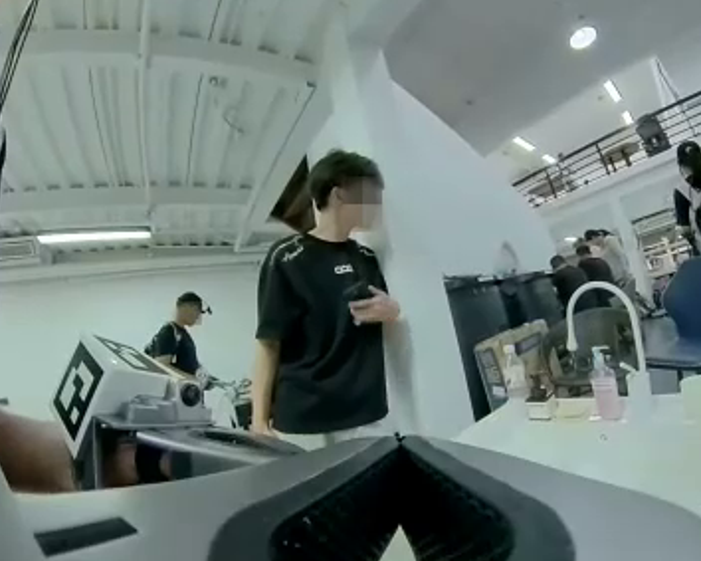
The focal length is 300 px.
Could you tell me how far apart the spot at pixel (x=575, y=58) and the pink bottle at (x=606, y=387) really are in meters?
around 6.73 m
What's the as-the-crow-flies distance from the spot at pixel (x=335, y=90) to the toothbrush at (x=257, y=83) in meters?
The camera can't see the toothbrush from here.
How far is the spot at pixel (x=137, y=339) from where the picture was taken in meters?
around 3.48 m
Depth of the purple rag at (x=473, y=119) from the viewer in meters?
I can't spot any purple rag.
